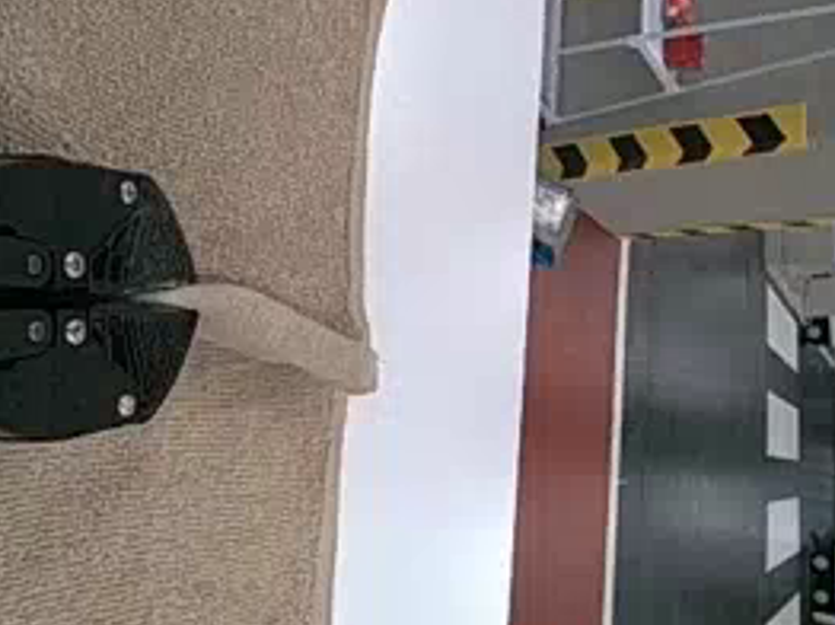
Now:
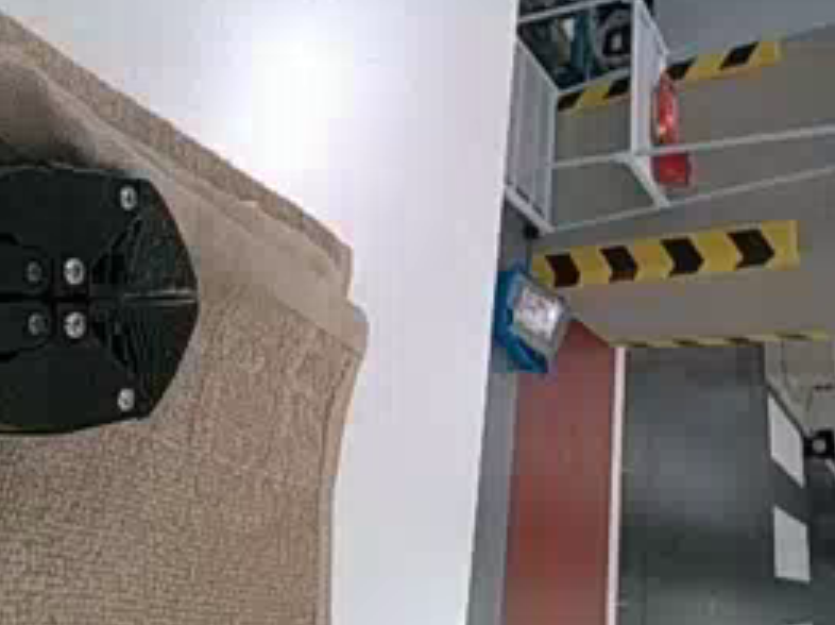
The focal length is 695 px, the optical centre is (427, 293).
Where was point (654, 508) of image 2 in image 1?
[655, 394]
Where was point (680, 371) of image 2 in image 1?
[683, 262]
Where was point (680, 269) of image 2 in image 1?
[688, 157]
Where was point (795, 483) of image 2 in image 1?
[789, 368]
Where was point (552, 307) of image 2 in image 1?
[559, 199]
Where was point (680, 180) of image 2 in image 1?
[691, 63]
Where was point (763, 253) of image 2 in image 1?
[773, 139]
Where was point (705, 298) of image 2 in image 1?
[713, 186]
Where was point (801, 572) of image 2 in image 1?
[790, 451]
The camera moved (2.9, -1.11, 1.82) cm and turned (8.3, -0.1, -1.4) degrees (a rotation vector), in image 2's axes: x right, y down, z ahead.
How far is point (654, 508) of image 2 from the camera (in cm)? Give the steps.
In image 1: (655, 394)
Lens distortion: small
Corrected for the turn = (655, 394) rotated by (-8.3, 0.1, 1.4) degrees = (660, 506)
Disparity in x = 660 − 654 = 6 px, too small to triangulate
Estimated depth ≈ 328.1 cm
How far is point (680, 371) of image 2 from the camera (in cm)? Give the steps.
In image 1: (683, 262)
Lens distortion: small
Corrected for the turn = (683, 262) rotated by (-8.3, 0.1, 1.4) degrees = (685, 369)
Disparity in x = 685 − 680 = 5 px, too small to triangulate
Estimated depth ≈ 380.3 cm
